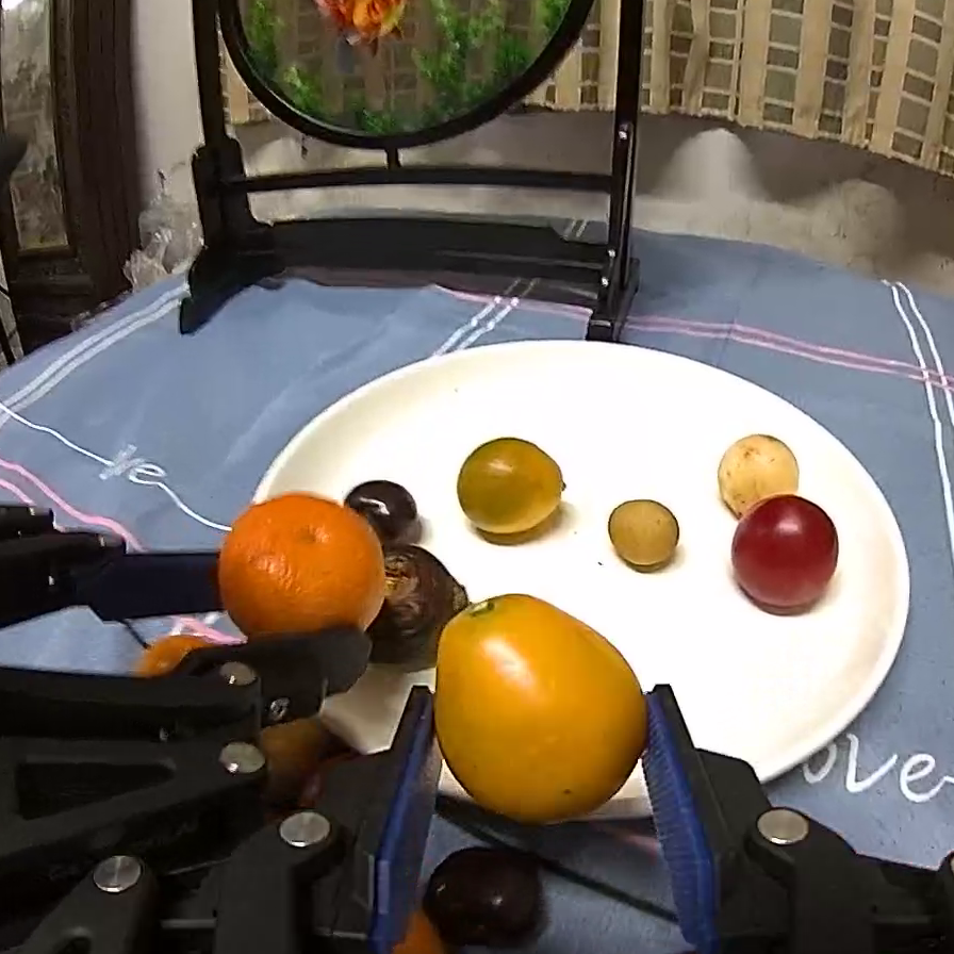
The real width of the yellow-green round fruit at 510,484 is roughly 39 millimeters.
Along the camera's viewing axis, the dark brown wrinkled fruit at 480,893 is 149 millimeters out.
